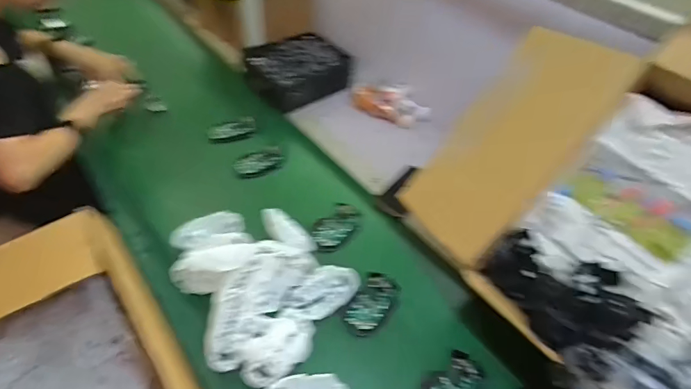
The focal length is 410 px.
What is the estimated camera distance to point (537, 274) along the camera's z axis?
23.69 inches

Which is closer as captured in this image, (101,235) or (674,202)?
(674,202)

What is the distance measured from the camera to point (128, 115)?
36.34 inches

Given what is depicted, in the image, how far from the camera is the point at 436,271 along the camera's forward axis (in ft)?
2.354

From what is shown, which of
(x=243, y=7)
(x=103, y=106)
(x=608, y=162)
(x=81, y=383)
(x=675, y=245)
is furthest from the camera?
(x=243, y=7)

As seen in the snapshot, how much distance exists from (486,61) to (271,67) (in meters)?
0.513

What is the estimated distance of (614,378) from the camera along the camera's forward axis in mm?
489

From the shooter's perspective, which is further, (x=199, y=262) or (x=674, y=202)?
(x=199, y=262)

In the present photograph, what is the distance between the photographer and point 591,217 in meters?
0.574

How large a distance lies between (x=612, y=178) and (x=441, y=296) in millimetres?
314

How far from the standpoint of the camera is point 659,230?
546 mm

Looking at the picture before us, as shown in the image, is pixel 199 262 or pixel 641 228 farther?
pixel 199 262

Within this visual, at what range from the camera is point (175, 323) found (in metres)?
0.732

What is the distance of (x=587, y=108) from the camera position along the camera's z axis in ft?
1.838

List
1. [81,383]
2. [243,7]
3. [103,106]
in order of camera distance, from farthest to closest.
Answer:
[243,7], [103,106], [81,383]

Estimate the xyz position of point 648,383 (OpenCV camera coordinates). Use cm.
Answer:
(36.0, 22.4, 48.7)

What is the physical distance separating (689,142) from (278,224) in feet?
2.015

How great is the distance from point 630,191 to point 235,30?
100.9 cm

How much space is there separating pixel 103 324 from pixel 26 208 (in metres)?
0.574

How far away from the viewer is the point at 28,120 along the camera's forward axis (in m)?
0.814

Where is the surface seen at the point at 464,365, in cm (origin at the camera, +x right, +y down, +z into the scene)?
(17.7, 25.3, 60.7)

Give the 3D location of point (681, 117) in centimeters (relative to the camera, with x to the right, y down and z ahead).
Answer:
(44.0, -10.1, 53.6)

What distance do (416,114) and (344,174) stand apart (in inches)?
9.79
